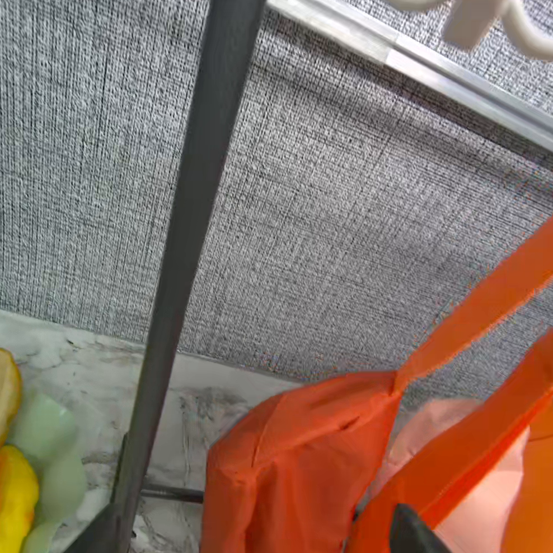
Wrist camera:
Question: From the wrist camera view, how far is the strap near x=445, y=471 from the fingertips? (in mm) Answer in JSON.
Answer: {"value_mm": 199}

